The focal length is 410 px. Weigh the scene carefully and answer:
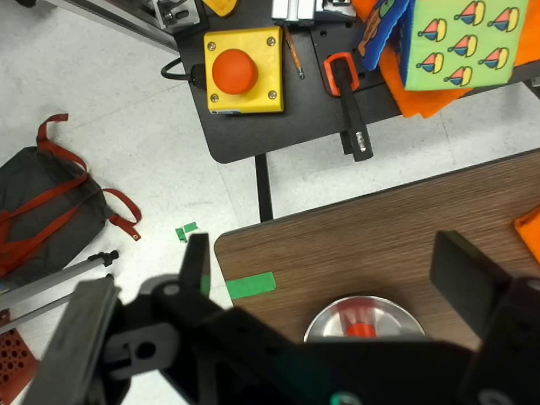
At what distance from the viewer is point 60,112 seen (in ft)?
4.034

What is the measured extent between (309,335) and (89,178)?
3.275 feet

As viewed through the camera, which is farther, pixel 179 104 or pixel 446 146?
pixel 179 104

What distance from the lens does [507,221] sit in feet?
1.486

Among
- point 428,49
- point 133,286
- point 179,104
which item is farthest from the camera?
point 133,286

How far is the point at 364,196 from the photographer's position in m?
0.474

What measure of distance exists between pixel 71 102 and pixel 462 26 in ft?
3.750

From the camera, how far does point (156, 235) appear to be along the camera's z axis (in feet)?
4.191

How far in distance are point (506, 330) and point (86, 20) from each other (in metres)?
1.337

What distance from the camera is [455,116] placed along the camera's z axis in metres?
1.083

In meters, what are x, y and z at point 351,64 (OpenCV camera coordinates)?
(0.092, -0.155, 0.470)

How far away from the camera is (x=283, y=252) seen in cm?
49.2

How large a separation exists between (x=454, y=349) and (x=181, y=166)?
3.848ft

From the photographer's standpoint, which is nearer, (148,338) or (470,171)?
(148,338)

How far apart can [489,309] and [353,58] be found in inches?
15.66

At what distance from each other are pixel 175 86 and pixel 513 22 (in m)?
0.938

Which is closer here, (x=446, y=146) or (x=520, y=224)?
(x=520, y=224)

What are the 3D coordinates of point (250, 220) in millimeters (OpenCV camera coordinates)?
(-59, 55, 1230)

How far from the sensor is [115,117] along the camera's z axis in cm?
121.3

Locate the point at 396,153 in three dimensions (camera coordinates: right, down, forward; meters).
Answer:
(0.337, -0.132, 1.120)

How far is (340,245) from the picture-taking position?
0.482 metres

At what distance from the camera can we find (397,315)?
1.561 feet

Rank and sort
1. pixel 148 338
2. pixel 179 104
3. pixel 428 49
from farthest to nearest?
pixel 179 104 > pixel 428 49 > pixel 148 338
